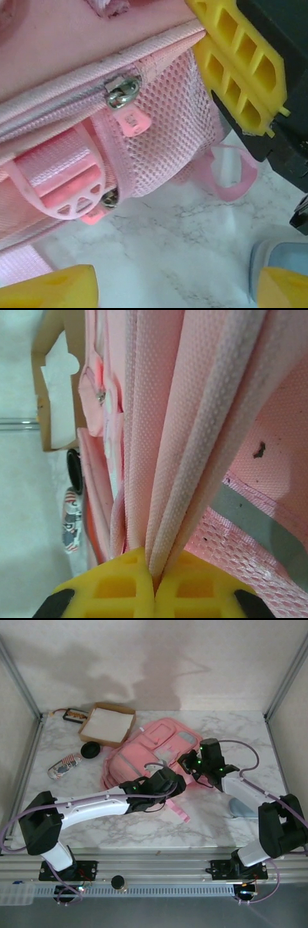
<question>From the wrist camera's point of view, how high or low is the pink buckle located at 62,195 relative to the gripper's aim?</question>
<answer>Up 11 mm</answer>
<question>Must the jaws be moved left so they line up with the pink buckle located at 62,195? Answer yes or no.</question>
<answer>Yes</answer>
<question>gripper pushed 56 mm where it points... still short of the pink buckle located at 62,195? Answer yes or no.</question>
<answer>No</answer>
